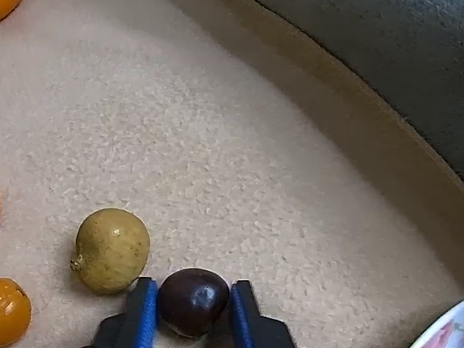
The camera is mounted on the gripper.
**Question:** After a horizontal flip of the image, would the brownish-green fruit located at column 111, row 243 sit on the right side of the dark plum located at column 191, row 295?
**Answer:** Yes.

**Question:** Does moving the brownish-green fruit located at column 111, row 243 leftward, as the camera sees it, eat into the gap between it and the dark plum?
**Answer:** No.

